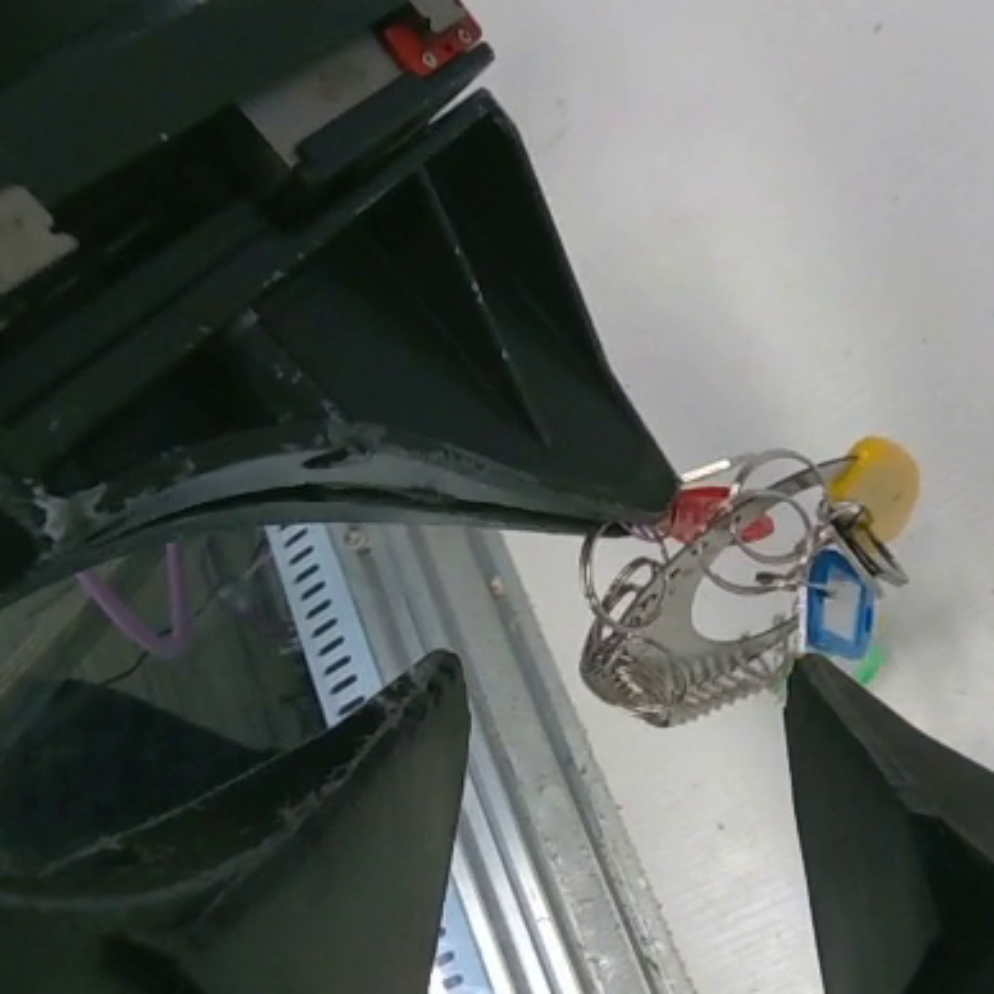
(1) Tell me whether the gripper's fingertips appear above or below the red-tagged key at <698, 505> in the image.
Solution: Below
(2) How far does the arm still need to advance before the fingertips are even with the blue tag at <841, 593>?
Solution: 6.1 cm
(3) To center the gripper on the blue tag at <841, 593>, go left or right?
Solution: Right
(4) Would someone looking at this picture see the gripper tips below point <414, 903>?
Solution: No
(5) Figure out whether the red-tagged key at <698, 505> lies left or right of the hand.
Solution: Right
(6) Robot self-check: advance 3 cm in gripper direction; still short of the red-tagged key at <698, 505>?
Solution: Yes
